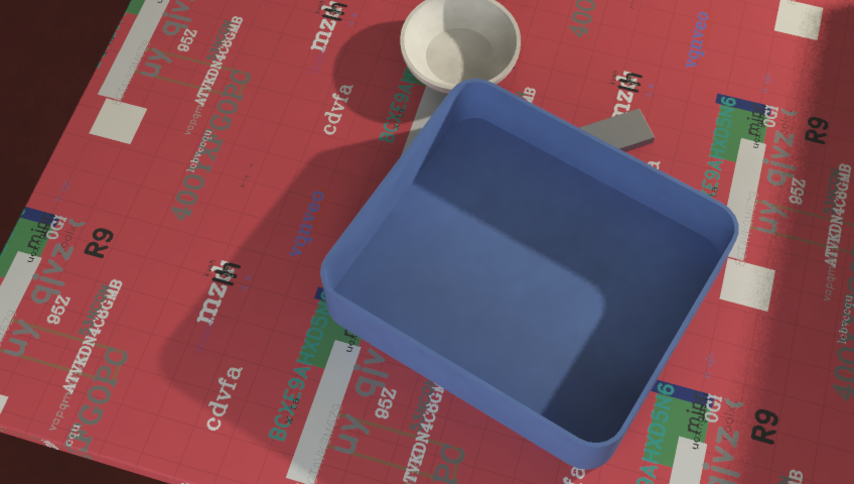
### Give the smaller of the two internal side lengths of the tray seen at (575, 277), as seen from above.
0.265 meters

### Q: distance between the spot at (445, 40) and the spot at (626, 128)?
0.218 meters

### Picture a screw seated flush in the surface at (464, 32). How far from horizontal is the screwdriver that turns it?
88°

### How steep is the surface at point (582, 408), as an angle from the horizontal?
0°

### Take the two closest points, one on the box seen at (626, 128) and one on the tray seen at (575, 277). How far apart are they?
0.011 meters

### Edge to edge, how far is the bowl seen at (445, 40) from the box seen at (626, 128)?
0.091 meters

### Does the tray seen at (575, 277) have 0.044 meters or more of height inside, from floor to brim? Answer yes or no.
yes

